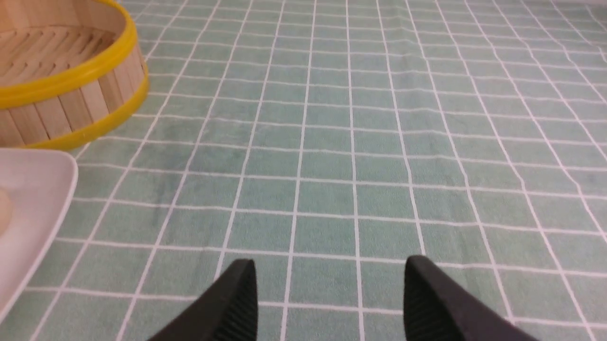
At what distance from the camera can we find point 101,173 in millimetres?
359

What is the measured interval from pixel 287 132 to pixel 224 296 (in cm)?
32.7

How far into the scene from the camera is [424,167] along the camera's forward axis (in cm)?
38.0

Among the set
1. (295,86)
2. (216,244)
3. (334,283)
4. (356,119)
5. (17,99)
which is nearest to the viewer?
(334,283)

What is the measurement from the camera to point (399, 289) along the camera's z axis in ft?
0.94

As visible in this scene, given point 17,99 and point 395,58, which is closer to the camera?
point 17,99

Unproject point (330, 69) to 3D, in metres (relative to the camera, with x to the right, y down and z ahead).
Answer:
(0.021, -0.128, 0.505)

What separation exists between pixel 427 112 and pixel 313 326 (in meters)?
0.27

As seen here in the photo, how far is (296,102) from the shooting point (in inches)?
17.79

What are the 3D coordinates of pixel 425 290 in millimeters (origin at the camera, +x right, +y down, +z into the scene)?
(26, 26, 98)

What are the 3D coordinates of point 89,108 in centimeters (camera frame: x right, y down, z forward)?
(-19.4, -6.1, 37.7)

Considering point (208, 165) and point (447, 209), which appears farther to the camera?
point (208, 165)

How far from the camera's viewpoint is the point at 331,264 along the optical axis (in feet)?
0.98

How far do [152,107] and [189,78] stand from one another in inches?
2.52

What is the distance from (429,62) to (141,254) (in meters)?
0.40

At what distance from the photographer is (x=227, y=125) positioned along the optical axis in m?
0.42

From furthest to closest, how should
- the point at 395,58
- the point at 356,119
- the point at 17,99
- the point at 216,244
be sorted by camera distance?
the point at 395,58 → the point at 356,119 → the point at 17,99 → the point at 216,244

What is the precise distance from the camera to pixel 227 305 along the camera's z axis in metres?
0.09

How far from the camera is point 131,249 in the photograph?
0.30m

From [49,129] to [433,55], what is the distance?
0.43 meters

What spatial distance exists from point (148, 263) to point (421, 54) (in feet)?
1.35

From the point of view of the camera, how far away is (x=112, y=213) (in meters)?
0.33

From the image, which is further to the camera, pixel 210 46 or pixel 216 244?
pixel 210 46
